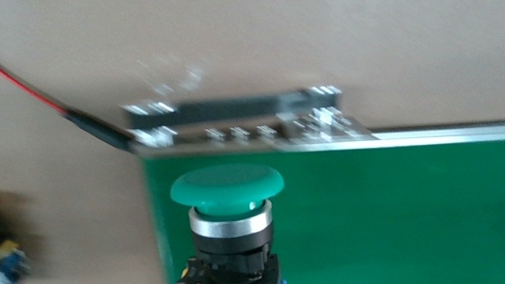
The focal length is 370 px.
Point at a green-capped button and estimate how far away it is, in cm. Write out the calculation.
Pixel: (225, 190)
Edges: (171, 189), (280, 189)
Size in pixels = 280 − 171 = 109 px
Physical size ≈ 3.7 cm
Distance = focal length × physical size ÷ size in pixels = 370 × 3.7 ÷ 109 = 12.6 cm
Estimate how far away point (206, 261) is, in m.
0.13
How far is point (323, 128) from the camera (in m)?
0.23
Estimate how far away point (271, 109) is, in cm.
21.8
